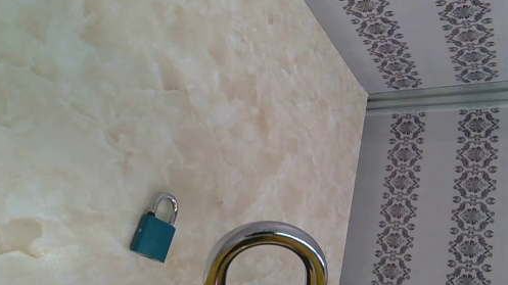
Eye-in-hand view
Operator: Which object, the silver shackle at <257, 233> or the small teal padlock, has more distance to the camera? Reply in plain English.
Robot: Measured from the camera, the farther of the silver shackle at <257, 233> and the small teal padlock is the small teal padlock.
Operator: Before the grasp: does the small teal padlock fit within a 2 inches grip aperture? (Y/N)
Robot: Y
